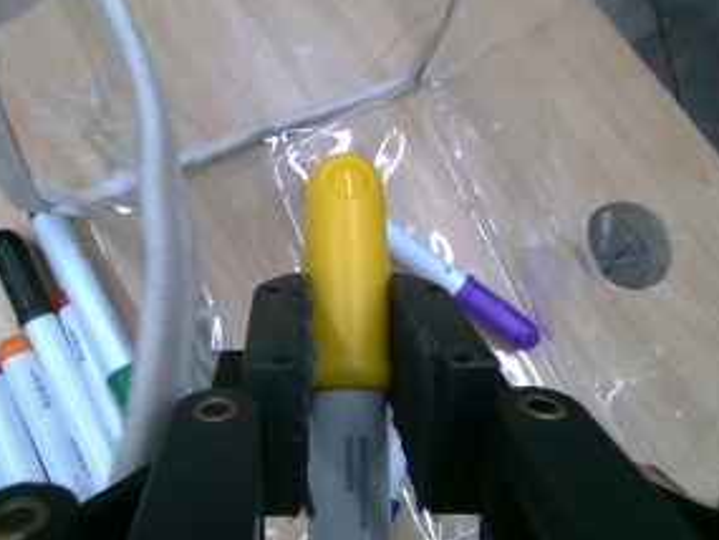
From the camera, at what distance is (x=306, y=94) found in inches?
11.68

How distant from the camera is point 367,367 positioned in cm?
9.7

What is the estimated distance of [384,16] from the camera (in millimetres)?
319

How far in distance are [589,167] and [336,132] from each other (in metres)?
0.14

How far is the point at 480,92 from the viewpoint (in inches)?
12.59

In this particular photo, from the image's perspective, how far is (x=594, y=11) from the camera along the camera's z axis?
1.152ft

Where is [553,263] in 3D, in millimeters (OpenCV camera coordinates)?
(102, -3, 303)

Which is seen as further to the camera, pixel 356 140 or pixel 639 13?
pixel 639 13

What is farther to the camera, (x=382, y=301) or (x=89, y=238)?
(x=89, y=238)

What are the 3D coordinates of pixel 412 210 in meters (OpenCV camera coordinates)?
(0.027, -0.031, 0.293)

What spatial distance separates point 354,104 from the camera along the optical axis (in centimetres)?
29.9

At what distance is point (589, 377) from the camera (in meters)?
0.29

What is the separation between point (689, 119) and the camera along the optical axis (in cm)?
34.5

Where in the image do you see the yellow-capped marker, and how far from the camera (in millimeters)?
[344,273], 106 millimeters

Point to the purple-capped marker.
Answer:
(455, 286)

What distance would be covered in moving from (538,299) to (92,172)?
0.24 meters

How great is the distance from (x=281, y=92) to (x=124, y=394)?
0.17 metres

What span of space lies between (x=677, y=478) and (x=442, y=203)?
7.08 inches
